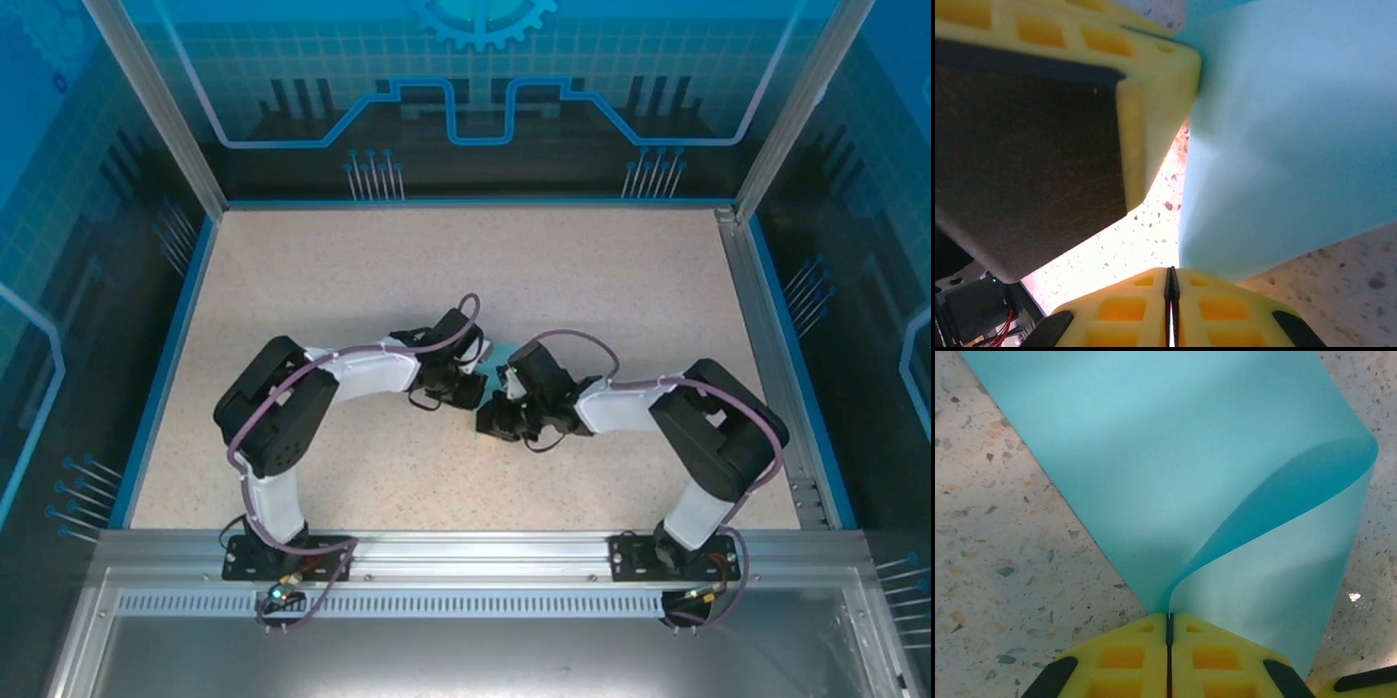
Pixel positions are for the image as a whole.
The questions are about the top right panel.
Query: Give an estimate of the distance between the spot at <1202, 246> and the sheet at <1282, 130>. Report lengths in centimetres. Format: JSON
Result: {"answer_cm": 4.7}
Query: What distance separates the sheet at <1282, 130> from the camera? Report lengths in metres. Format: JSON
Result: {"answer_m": 0.066}
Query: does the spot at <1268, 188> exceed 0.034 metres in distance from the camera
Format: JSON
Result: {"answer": true}
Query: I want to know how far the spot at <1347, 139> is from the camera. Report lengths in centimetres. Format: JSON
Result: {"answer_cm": 5.7}
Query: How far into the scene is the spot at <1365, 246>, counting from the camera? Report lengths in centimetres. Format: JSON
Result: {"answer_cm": 6.0}
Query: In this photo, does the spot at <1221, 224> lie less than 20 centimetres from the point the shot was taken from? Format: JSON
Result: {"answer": true}
